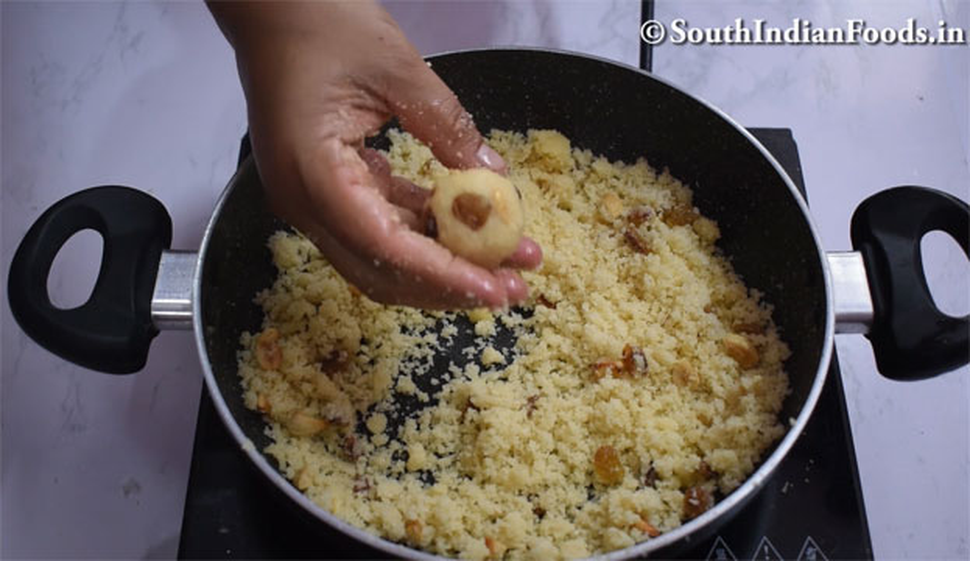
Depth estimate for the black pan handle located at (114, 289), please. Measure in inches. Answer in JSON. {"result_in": 21.0}
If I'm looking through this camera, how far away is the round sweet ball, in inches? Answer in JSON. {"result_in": 19.6}
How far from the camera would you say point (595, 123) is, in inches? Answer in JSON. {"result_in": 25.1}
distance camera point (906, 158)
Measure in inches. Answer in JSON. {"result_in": 27.2}
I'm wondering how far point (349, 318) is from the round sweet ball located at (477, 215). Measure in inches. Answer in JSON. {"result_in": 4.4}
